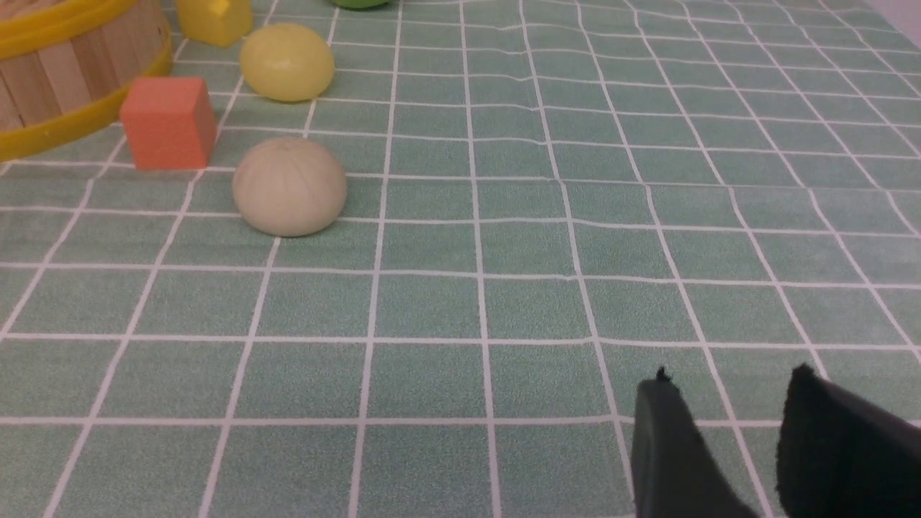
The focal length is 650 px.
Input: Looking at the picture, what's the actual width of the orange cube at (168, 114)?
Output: The orange cube at (168, 114): about 47 mm.
